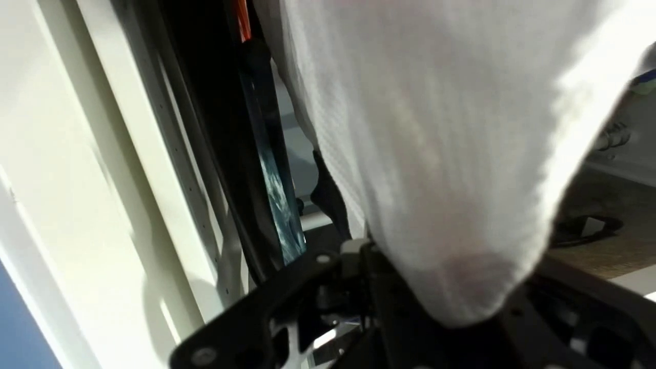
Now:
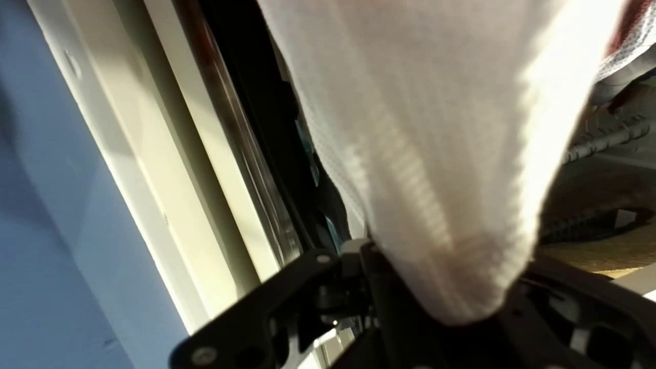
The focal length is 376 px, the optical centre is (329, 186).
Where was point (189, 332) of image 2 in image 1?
[50, 340]
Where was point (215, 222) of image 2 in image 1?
[128, 199]
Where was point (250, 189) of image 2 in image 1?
[176, 164]
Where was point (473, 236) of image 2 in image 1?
moved
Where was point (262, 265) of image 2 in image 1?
[187, 253]
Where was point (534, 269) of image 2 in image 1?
on the gripper
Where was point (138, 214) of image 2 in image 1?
out of view
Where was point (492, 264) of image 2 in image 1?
moved
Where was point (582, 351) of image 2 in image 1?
on the gripper
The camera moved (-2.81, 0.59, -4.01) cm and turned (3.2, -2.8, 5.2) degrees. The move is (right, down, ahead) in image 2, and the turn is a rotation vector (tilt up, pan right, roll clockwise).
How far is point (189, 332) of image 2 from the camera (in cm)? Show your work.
In image 1: (50, 340)
Lens distortion: small
Corrected for the turn = (50, 340) rotated by (-3.2, 2.8, -5.2) degrees = (86, 383)
Disparity in x = 86 - 189 = -103 px
Pixels from centre = 86 - 329 = -243 px
Depth = (focal length * move right - pixels from centre * move ahead) / disparity = (376 * (-2.81) - (-243) * (-4.01)) / (-103) = (-1056.56 - 974.43) / (-103) = -2030.99 / (-103) = 19.7 cm
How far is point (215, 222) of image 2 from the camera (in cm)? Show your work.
In image 1: (128, 199)
Lens distortion: small
Corrected for the turn = (128, 199) rotated by (-3.2, 2.8, -5.2) degrees = (153, 237)
Disparity in x = 153 - 215 = -62 px
Pixels from centre = 153 - 329 = -176 px
Depth = (focal length * move right - pixels from centre * move ahead) / disparity = (376 * (-2.81) - (-176) * (-4.01)) / (-62) = (-1056.56 - 705.76) / (-62) = -1762.32 / (-62) = 28.4 cm
